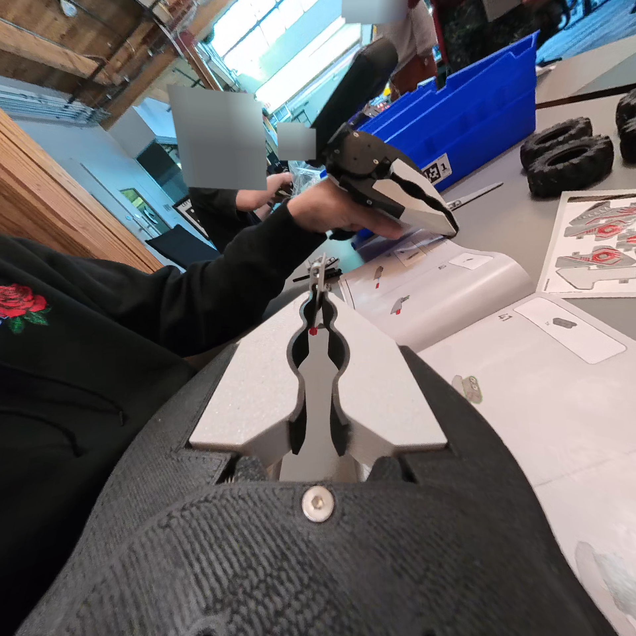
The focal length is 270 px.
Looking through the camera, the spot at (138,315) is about 38 centimetres away.
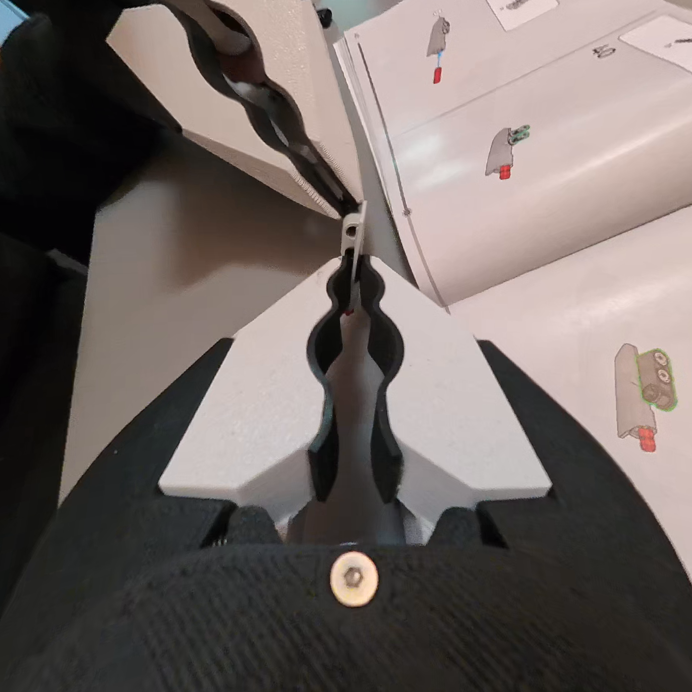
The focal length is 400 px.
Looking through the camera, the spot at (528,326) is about 14 centimetres away.
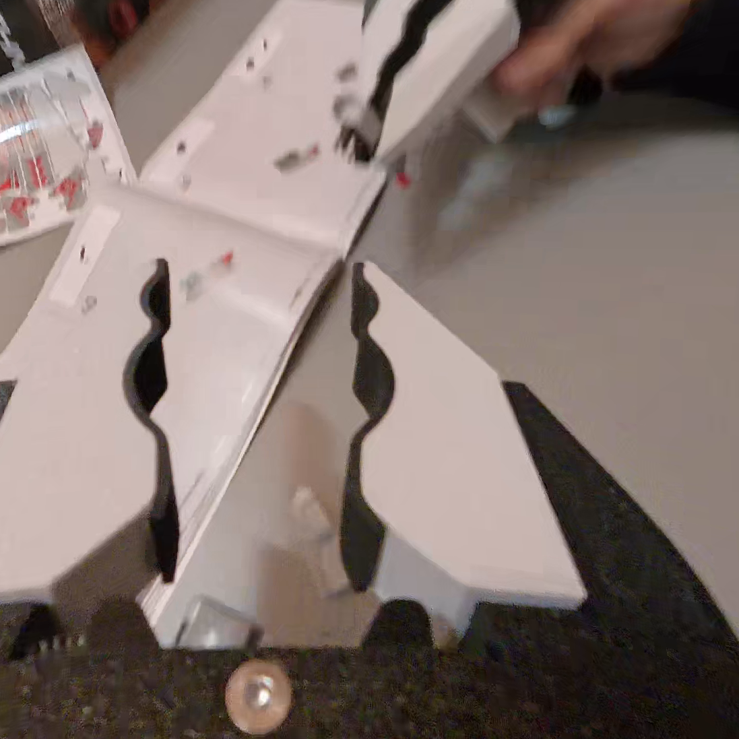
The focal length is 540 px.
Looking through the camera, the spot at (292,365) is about 24 centimetres away.
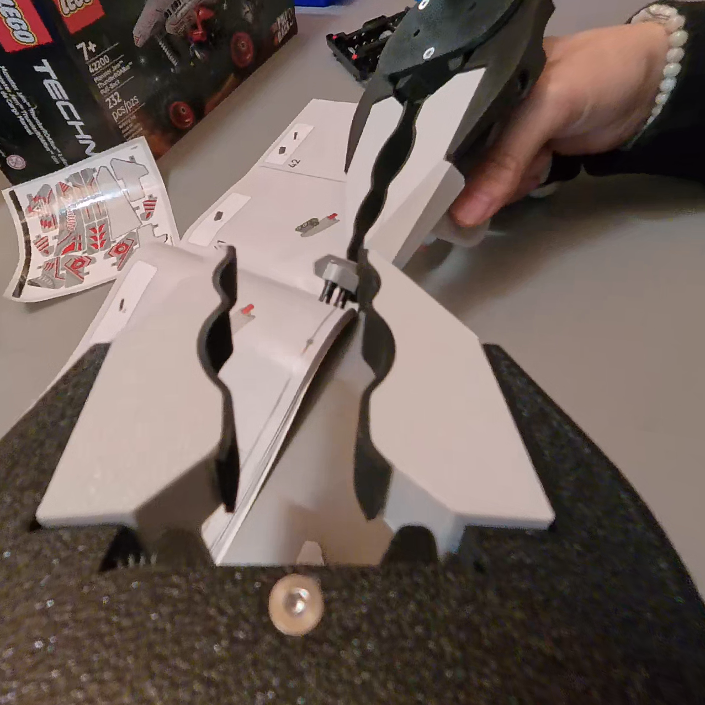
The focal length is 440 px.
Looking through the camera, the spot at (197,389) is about 8 centimetres away.
